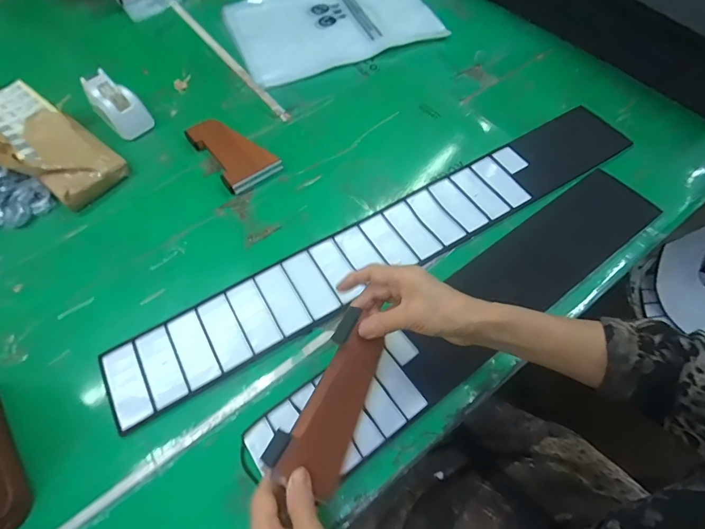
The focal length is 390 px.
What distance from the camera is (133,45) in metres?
0.752

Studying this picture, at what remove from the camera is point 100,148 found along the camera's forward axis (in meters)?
0.570

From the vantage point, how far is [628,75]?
0.646m

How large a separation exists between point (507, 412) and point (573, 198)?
30.3 centimetres

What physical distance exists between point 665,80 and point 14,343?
967 mm

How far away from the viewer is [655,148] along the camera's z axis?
1.817 ft

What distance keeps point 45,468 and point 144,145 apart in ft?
1.465

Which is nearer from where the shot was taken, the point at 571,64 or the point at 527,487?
the point at 527,487

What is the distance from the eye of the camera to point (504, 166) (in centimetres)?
54.2

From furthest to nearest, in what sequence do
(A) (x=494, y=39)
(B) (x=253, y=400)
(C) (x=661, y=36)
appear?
(A) (x=494, y=39) > (C) (x=661, y=36) > (B) (x=253, y=400)

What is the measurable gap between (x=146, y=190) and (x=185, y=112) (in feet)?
0.556

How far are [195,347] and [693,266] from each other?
0.948 meters

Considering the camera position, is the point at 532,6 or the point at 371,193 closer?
the point at 371,193

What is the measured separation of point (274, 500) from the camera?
295 millimetres

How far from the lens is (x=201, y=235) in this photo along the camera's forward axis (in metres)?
0.510

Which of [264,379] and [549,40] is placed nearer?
[264,379]

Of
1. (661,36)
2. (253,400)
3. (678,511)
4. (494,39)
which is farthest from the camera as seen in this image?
(494,39)

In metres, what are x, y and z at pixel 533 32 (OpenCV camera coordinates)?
(0.325, -0.418, 0.693)

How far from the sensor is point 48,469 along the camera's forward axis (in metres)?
0.380

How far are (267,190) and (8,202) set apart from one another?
36.4cm

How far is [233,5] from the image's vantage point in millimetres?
795

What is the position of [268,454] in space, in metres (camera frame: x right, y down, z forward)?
(-0.065, 0.146, 0.298)

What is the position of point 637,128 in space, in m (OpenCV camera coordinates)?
(0.419, -0.200, 0.567)
